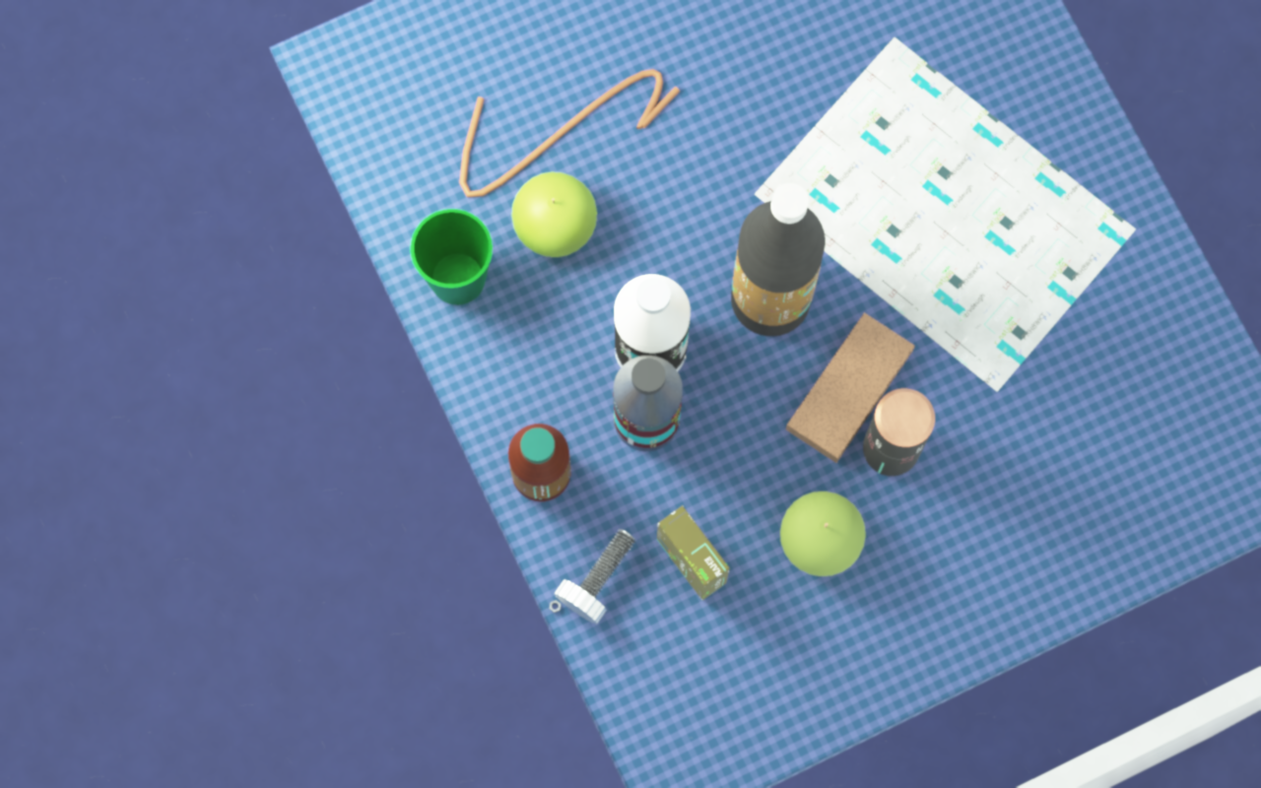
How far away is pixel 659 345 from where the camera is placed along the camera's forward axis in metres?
2.43

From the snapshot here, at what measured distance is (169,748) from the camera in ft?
11.14

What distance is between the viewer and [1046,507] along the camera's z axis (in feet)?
8.30

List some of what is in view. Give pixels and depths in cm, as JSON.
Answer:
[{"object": "box", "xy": [692, 553], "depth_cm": 243.6}]

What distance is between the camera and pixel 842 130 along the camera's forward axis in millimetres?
2616

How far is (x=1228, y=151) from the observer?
358.7 centimetres

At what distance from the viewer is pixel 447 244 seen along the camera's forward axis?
2.56 m

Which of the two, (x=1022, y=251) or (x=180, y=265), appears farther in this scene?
(x=180, y=265)

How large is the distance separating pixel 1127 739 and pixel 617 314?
2.004 ft

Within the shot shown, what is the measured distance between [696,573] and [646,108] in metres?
0.47

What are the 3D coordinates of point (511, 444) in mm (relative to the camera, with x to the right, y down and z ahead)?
(-107, 46, 2452)

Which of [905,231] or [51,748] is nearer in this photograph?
[905,231]

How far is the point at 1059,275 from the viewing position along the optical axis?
2583 mm

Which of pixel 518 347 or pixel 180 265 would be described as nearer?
pixel 518 347

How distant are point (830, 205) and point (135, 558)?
1.25 meters

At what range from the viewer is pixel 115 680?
341.6 centimetres

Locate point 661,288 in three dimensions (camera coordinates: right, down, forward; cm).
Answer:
(2.7, -9.3, 238.3)

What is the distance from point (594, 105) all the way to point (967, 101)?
359 mm
